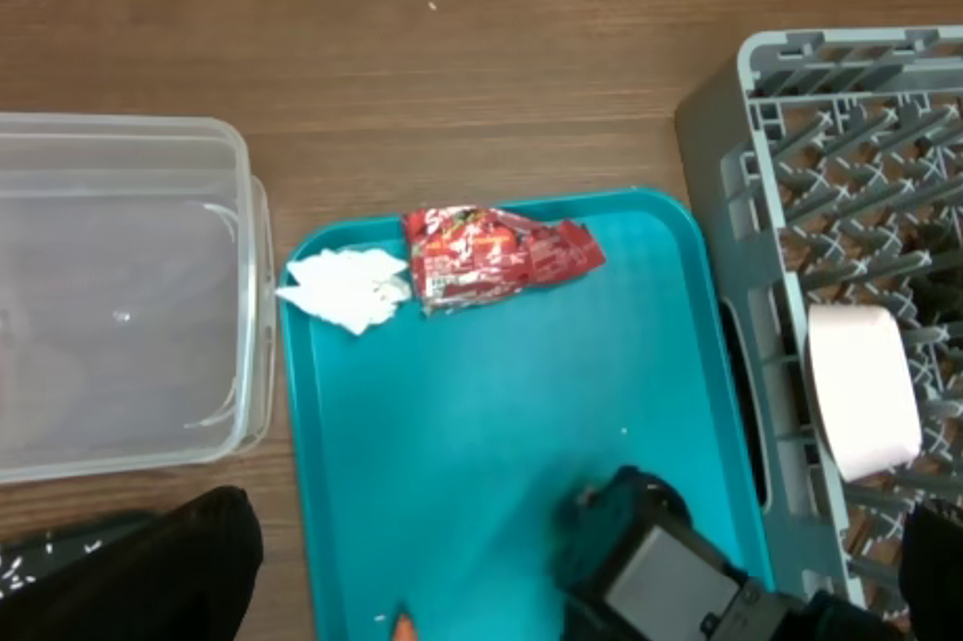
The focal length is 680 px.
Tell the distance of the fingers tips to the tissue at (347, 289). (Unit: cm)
about 38.6 cm
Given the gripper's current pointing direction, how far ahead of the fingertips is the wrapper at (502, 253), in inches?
about 14.4 in
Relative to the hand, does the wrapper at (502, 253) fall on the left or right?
left
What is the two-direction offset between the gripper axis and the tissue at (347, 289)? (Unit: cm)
left 15.6 cm / down 12.7 cm
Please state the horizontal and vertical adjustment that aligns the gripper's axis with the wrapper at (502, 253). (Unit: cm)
left 5.7 cm / down 11.6 cm
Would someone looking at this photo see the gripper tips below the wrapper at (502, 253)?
yes
